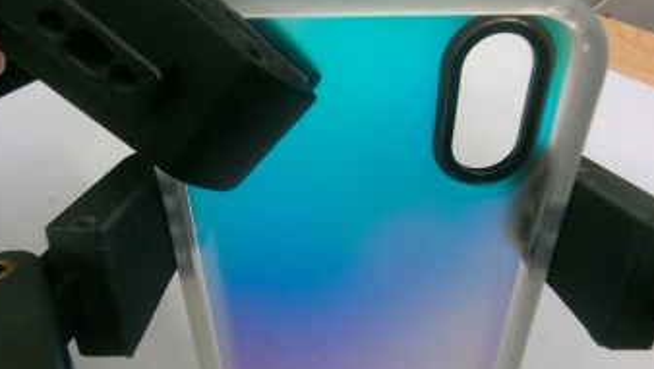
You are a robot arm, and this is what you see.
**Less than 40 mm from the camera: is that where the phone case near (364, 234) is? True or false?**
false

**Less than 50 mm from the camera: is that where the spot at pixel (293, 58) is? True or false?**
false

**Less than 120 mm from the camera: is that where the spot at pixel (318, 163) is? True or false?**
true

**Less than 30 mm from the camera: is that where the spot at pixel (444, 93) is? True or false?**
false

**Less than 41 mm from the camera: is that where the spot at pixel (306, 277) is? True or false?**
false

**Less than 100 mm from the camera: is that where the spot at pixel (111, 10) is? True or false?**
true

